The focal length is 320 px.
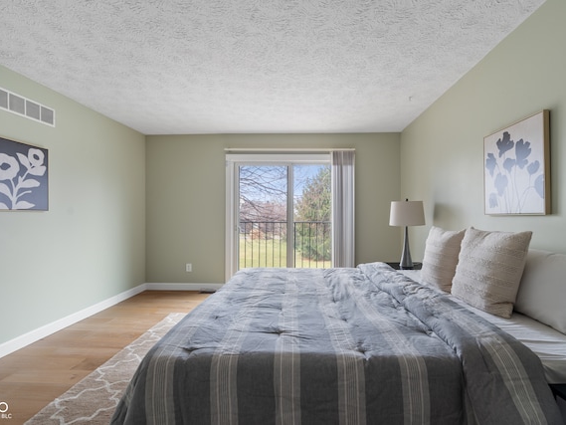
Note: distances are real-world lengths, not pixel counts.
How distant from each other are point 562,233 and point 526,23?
53.2 inches

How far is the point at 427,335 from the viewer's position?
139 centimetres

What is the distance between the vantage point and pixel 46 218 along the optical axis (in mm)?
3175

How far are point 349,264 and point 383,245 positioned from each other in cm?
59

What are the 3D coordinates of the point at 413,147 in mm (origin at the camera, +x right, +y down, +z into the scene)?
(1756, -869, 4198)

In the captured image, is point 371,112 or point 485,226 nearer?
point 485,226

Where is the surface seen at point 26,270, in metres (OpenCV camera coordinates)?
(-2.33, 0.53, 2.95)

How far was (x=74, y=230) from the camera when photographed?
356 centimetres

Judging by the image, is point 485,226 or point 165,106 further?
point 165,106

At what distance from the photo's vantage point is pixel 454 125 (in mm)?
3038

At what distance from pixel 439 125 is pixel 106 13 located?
3.12 m

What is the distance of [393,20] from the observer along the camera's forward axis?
2016mm

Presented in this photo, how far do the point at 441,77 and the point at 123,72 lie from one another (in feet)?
9.27

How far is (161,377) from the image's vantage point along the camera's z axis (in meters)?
1.21

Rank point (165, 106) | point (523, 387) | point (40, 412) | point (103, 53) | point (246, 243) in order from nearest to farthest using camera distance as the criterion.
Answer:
1. point (523, 387)
2. point (40, 412)
3. point (103, 53)
4. point (165, 106)
5. point (246, 243)

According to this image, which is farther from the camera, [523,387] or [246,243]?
[246,243]

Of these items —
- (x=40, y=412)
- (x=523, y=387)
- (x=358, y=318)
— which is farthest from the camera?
(x=40, y=412)

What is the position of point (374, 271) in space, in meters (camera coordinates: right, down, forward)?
(0.75, 0.48, 2.57)

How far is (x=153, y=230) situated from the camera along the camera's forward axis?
196 inches

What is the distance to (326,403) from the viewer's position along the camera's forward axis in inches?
45.7

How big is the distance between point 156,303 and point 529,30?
15.2 feet

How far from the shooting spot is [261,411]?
117 cm

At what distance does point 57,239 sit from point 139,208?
5.17 feet
